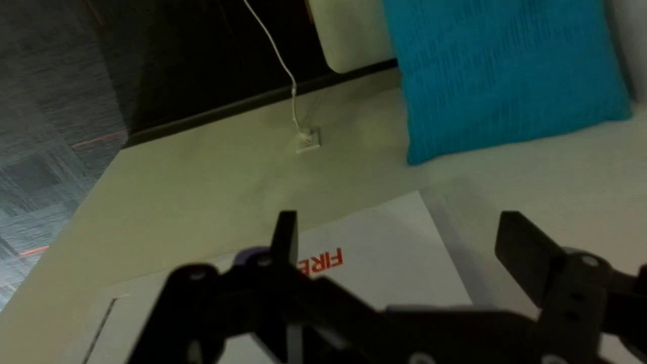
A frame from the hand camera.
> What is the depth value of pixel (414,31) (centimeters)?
roughly 81.1 cm
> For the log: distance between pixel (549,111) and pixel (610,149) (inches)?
roughly 5.5 in
